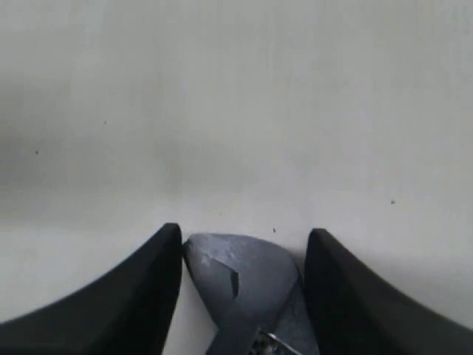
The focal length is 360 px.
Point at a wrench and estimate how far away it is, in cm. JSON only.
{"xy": [244, 281], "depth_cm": 11.0}
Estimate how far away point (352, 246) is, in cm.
12.5
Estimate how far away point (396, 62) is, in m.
0.14
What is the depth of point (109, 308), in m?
0.07
